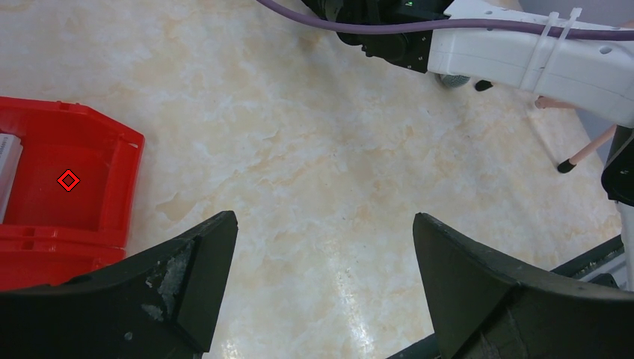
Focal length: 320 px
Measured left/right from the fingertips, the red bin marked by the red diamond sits 27 centimetres left.
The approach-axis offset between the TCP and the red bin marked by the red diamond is 13 centimetres.
